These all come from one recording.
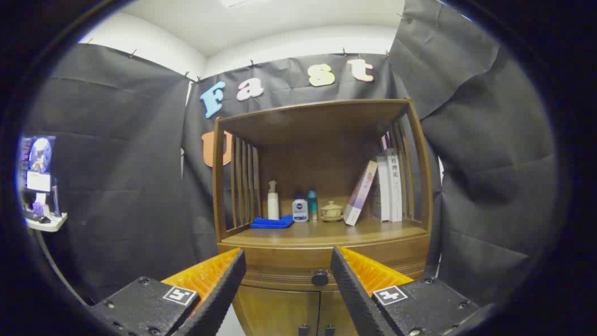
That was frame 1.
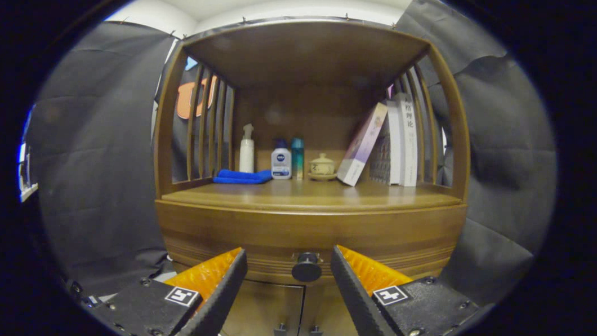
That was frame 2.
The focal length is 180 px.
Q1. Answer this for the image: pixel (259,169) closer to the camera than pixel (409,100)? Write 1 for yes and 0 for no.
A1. 0

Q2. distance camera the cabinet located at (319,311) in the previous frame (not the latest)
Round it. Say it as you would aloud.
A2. Thirty-three centimetres.

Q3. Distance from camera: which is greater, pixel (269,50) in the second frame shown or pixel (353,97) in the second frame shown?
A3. Pixel (353,97) in the second frame shown.

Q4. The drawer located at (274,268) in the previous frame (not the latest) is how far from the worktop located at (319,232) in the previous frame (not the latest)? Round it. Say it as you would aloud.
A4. Eighteen centimetres.

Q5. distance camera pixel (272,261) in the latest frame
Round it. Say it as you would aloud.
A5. Twenty-three centimetres.

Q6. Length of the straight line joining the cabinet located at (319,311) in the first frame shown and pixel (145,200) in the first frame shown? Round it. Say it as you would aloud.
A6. One hundred twelve centimetres.

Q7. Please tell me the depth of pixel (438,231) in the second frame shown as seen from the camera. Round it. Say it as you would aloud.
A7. Twenty-one centimetres.

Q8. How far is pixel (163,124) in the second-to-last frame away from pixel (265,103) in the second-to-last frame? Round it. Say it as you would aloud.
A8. Eighty-two centimetres.

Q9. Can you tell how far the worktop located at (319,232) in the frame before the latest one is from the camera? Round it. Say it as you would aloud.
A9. Fifty centimetres.

